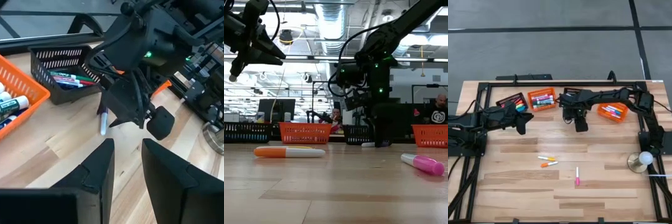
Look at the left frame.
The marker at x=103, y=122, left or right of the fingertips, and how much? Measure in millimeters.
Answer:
left: 26
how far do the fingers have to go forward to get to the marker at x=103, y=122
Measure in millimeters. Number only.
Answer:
265
